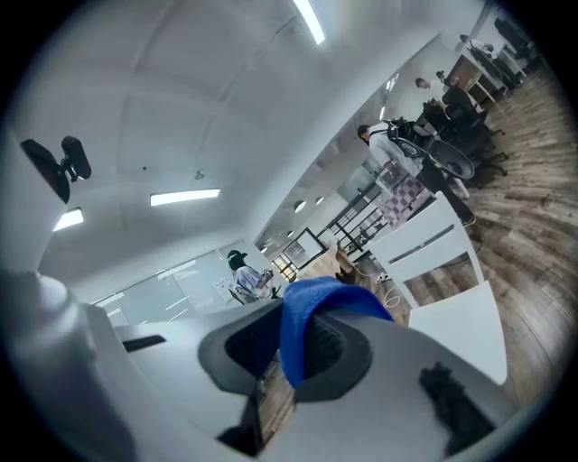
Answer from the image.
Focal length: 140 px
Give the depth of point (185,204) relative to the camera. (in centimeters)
Looks like 234.7 cm.

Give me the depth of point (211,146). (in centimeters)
I'd say 215.8 cm.

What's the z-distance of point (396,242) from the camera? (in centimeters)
Close to 45.6 cm.

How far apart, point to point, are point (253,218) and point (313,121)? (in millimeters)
They're about 2724 mm apart.

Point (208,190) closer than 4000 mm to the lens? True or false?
true

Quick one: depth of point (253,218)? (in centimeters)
352.4 cm or so.

